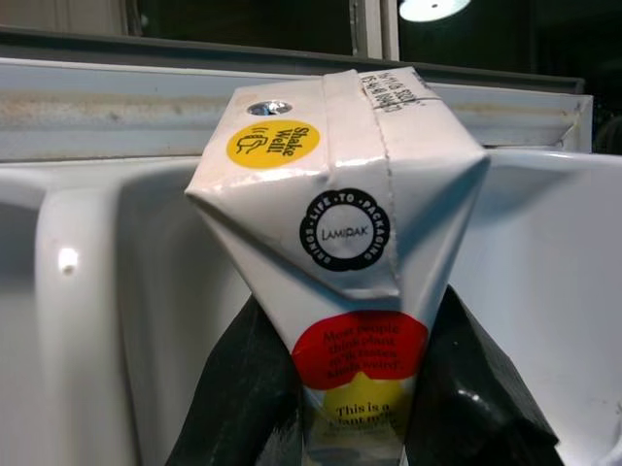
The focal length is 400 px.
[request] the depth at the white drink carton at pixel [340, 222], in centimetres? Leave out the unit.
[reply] 5.7
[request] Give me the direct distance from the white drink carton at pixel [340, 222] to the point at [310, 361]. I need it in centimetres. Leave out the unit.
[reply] 2.3
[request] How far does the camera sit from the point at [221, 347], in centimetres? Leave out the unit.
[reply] 6.5
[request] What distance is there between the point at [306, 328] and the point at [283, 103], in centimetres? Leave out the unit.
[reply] 4.8
